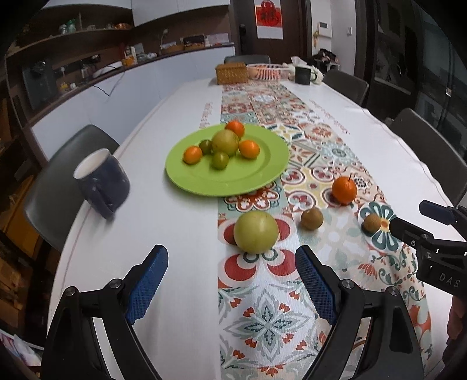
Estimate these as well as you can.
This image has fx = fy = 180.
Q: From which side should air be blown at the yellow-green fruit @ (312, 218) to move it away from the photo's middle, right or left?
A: left
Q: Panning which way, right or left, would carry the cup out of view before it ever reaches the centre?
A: right
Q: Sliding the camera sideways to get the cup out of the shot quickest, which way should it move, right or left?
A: right
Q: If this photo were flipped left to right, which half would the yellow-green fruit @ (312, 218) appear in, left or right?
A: left
